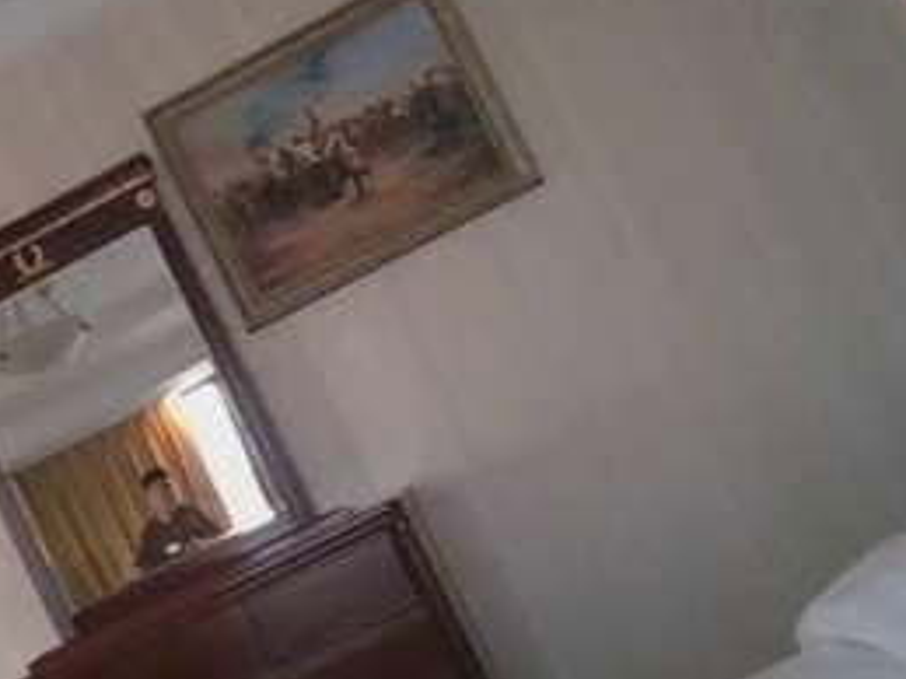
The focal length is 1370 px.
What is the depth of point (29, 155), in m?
3.492
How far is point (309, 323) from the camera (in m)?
3.405
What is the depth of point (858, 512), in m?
3.234
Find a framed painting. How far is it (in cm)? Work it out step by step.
Location: (362, 138)
Edges: (197, 220), (483, 72)
Size in pixels = sqrt((483 - 197)^2 + (220 - 72)^2) = 322 px
Physical size: about 79.2 cm
Depth = focal length * physical size / size in pixels = 1370 * 79.2 / 322 = 337.0 cm
